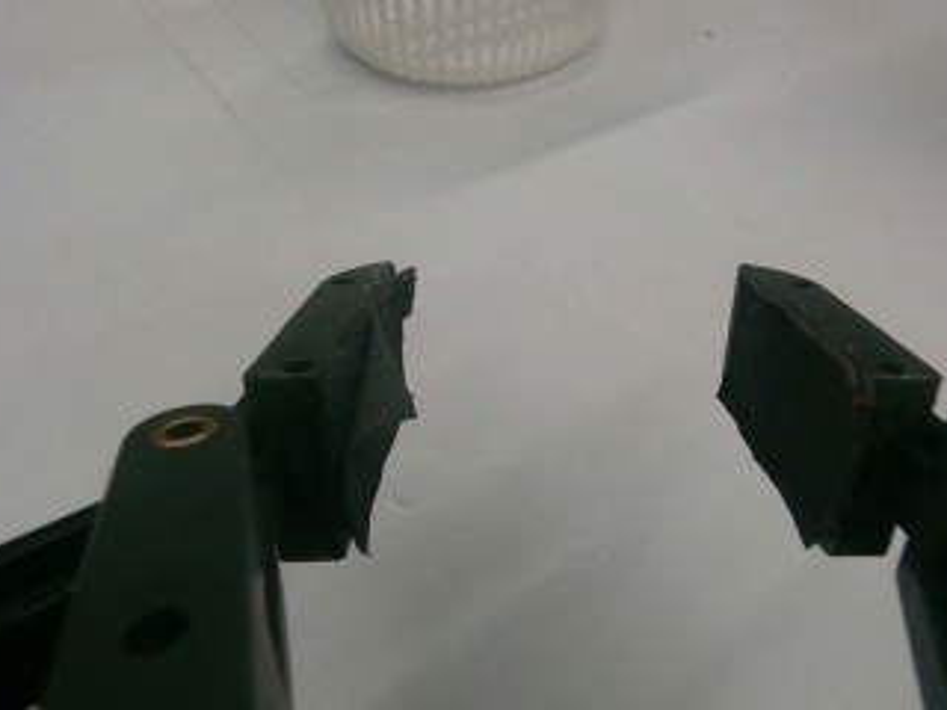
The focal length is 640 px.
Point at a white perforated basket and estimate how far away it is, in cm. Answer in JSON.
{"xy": [433, 39], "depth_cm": 24.1}
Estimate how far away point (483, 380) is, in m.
0.17
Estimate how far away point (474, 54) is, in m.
0.24
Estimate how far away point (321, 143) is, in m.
0.23
